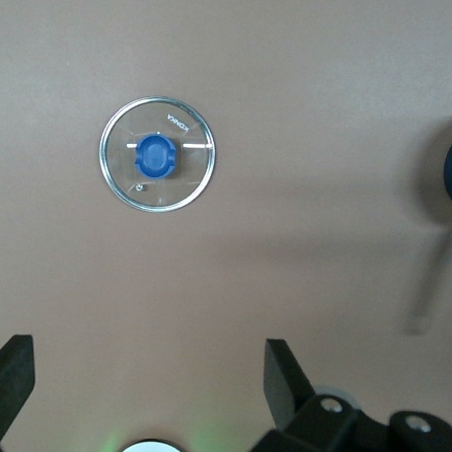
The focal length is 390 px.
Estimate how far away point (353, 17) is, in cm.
55.2
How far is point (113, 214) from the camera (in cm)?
61.1
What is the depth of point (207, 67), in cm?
56.9
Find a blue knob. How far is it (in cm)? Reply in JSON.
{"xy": [154, 150], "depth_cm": 52.9}
